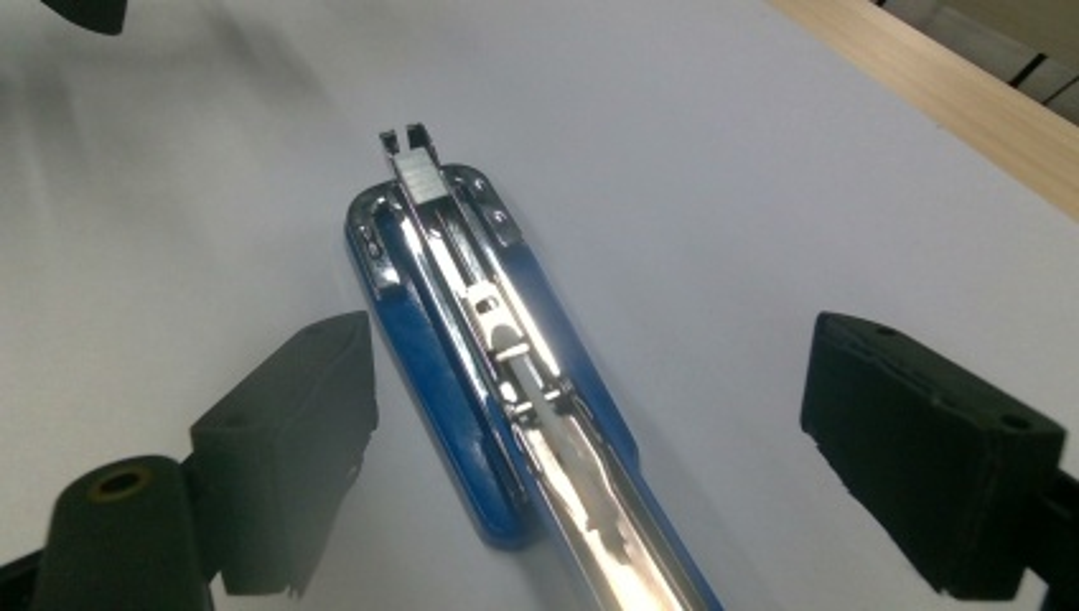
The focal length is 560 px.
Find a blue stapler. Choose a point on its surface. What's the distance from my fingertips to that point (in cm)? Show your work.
Where the fingertips would meet: pixel (582, 337), depth ~ 11.2 cm
Blue stapler: pixel (530, 431), depth ~ 13.5 cm
Forward = object depth - fingertip depth = 13.5 - 11.2 = 2.3 cm
Right of the fingertips ~ -1.1 cm
Down from the fingertips ~ 2.4 cm
Straight-line distance = sqrt(forward**2 + right**2 + down**2) = sqrt(2.3**2 + (-1.1)**2 + 2.4**2) = 3.5 cm
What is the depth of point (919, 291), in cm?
20.1
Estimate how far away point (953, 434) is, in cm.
6.7
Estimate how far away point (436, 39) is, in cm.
28.4
